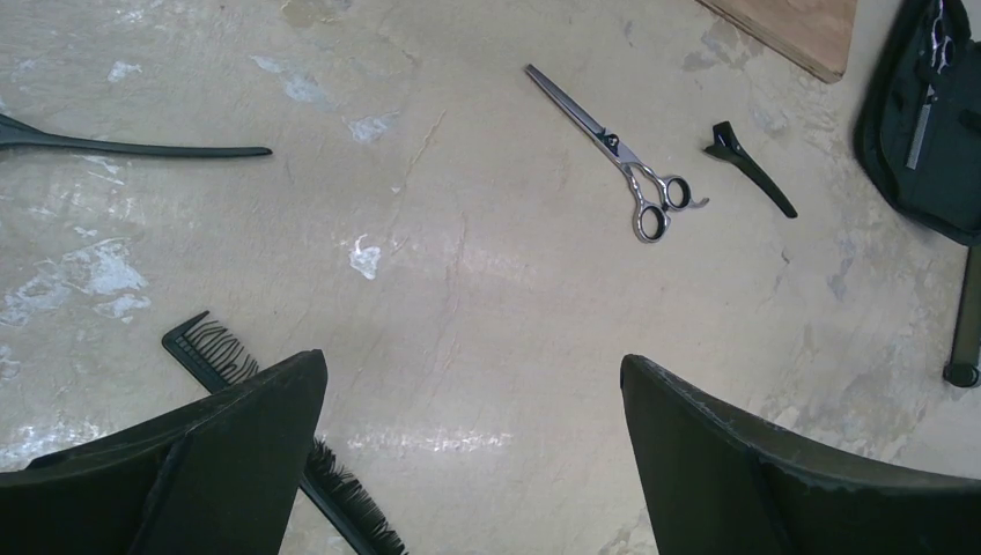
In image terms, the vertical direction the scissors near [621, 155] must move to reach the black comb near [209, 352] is down.
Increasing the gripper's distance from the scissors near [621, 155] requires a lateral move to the left.
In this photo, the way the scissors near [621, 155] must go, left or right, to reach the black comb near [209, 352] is left.
